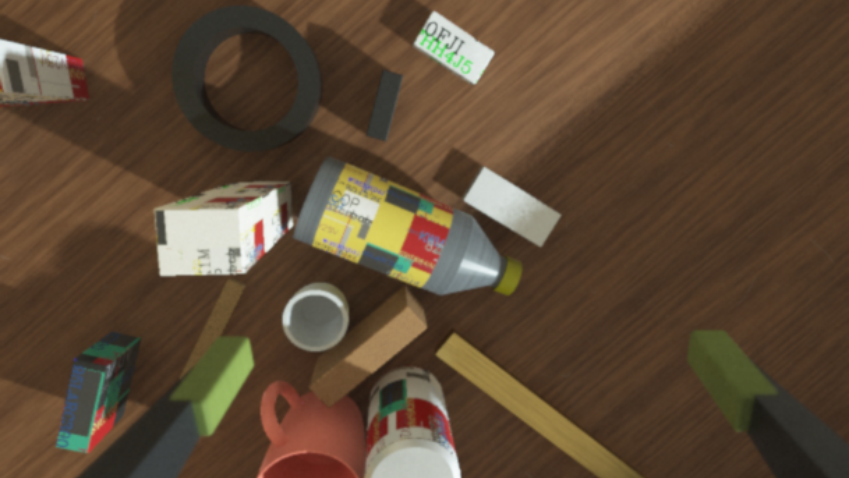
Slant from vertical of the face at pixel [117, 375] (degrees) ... 0
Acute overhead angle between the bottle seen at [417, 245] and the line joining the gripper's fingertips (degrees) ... 25
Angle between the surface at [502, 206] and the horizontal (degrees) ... 0
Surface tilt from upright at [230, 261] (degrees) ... 90
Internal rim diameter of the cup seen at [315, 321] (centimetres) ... 4.3
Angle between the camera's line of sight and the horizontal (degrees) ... 78
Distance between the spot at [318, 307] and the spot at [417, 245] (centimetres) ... 12.3
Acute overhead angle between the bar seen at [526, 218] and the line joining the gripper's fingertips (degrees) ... 33
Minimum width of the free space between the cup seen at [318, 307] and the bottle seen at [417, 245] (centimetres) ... 3.0
